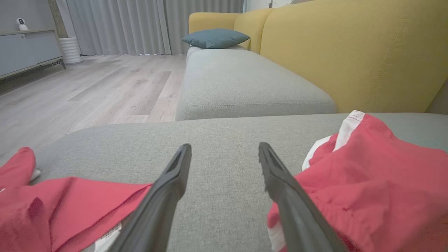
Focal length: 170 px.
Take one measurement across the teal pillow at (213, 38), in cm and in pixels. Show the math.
Real size ≈ 65.7 cm
Endpoints: (182, 39), (250, 37)
Apparent size = √((250 - 182)² + (39 - 37)²) = 68 px
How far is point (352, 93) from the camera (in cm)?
58.1
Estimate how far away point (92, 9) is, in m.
2.77
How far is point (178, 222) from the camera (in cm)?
17.0
